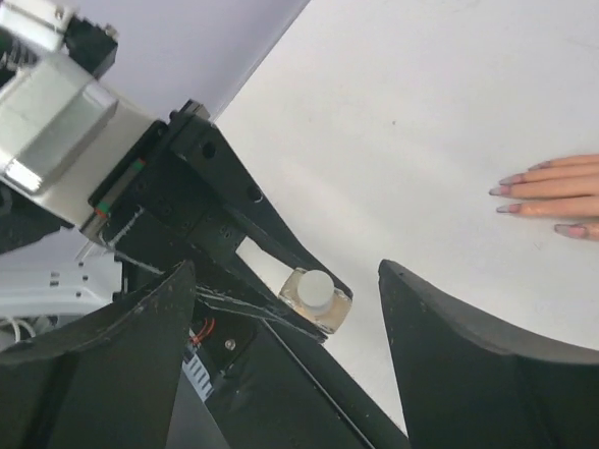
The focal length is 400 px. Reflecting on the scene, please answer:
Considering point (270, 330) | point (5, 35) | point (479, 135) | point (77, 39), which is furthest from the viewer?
point (270, 330)

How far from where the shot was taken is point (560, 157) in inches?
16.08

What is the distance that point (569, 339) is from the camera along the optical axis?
1.169 ft

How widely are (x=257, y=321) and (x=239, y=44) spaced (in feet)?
1.549

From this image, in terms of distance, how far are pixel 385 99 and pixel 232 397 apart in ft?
1.419

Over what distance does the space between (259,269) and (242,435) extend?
20.2 centimetres

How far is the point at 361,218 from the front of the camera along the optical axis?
492 millimetres

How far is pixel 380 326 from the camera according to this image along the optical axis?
1.436ft

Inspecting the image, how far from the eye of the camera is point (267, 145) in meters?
0.608

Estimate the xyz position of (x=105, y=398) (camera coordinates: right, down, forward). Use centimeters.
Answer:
(-3.7, 3.4, 7.5)

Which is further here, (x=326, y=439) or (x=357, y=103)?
(x=357, y=103)

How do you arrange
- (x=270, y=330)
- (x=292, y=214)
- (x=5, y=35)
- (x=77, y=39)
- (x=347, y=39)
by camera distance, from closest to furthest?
(x=77, y=39), (x=5, y=35), (x=270, y=330), (x=292, y=214), (x=347, y=39)

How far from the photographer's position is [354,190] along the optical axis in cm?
51.0

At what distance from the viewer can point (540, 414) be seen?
58mm

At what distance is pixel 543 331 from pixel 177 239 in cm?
35.1

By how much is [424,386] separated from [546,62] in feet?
1.575

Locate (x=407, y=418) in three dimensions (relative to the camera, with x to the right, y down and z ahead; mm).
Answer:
(31, 56, 115)

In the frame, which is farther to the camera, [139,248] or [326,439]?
[326,439]

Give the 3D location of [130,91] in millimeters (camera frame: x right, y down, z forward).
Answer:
(-267, -211, 618)

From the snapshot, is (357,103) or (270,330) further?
(357,103)

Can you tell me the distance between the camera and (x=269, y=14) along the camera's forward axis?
0.685 metres

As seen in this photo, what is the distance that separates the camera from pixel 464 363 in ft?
0.259

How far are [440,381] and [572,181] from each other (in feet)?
1.207
